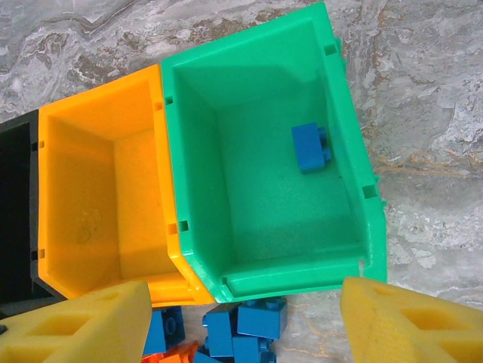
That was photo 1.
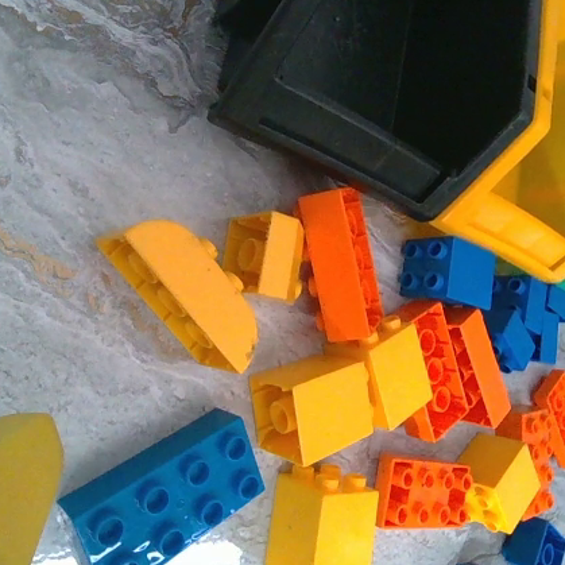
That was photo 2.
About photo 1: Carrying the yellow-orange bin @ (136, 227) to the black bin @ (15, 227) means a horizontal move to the left in the frame.
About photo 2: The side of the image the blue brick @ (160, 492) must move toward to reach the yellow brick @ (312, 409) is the right.
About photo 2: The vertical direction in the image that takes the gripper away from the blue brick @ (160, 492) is up.
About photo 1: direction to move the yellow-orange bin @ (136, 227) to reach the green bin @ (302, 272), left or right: right
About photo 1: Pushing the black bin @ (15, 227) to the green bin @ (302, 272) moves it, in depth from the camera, closer
